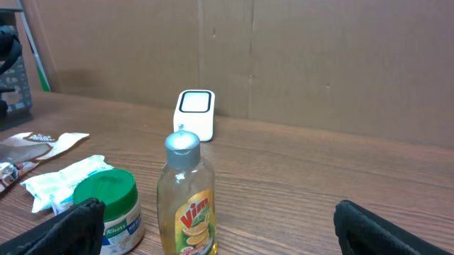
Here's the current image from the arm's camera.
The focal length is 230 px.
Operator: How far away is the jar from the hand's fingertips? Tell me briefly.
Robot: 0.216 m from the fingertips.
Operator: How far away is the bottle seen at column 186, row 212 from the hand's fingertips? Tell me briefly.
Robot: 0.130 m from the fingertips.
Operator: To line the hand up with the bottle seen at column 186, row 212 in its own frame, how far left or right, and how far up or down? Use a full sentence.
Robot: Move the gripper 0.036 m to the left and 0.089 m down.
